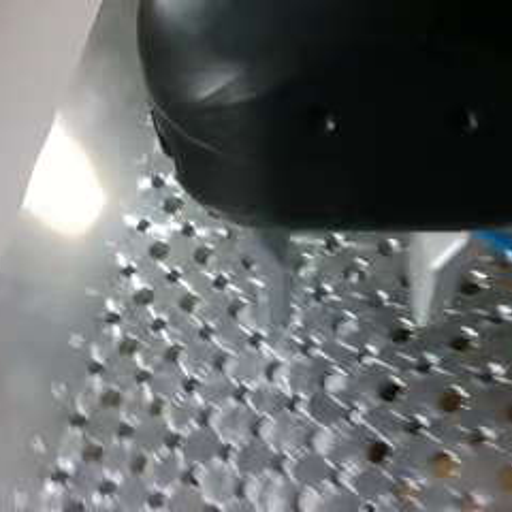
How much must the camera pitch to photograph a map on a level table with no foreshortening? approximately 29°
